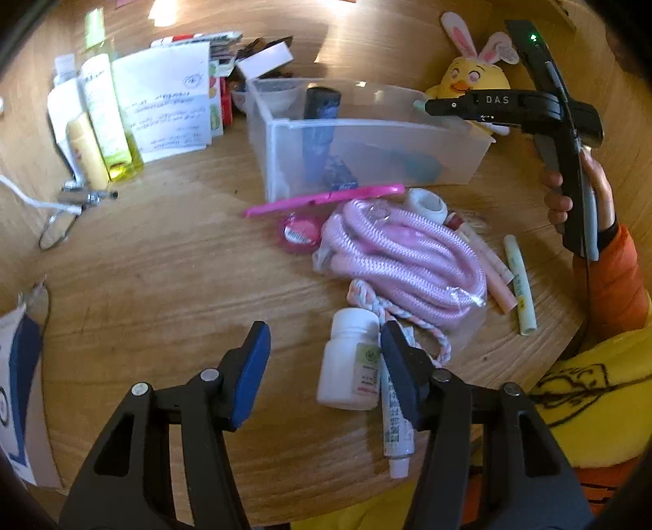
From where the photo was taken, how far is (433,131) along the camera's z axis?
18.6 centimetres

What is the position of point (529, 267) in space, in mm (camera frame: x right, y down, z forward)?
(216, 3, 201)

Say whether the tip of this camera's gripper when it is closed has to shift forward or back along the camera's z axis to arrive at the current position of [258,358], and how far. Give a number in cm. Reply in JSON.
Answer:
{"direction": "back", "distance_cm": 3.7}

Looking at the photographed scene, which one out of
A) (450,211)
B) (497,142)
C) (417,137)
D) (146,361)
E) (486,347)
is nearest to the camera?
(146,361)

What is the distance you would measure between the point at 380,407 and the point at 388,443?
23 millimetres

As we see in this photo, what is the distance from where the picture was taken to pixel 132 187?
8.08 inches

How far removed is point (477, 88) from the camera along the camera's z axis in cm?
29.5

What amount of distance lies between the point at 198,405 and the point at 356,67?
0.495m

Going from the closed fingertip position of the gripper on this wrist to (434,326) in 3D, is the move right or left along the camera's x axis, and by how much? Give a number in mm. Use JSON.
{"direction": "right", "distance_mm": 68}

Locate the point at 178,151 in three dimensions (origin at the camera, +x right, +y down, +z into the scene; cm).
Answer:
(-18.1, -13.8, 24.7)

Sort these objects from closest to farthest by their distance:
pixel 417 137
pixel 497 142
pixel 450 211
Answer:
pixel 417 137
pixel 450 211
pixel 497 142

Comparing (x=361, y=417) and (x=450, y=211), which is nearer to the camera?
(x=361, y=417)

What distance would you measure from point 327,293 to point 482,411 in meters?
0.116

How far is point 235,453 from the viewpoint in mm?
95

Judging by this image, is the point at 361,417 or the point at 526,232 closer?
the point at 361,417

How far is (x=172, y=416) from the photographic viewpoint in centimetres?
6.1

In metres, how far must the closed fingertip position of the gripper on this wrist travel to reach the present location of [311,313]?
0.022

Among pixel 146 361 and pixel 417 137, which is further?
pixel 417 137

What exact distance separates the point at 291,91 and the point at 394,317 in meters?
0.281

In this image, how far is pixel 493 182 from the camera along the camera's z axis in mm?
300

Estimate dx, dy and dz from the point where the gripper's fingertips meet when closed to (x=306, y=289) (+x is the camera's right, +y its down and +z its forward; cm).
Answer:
(-1.2, -1.8, 2.9)

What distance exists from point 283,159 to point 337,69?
0.322m

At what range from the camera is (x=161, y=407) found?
0.197ft

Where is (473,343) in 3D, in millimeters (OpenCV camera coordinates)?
(102, 55, 146)

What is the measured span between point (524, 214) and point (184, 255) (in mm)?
399

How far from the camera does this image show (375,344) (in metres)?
0.118

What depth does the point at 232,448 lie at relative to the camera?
9.6 centimetres
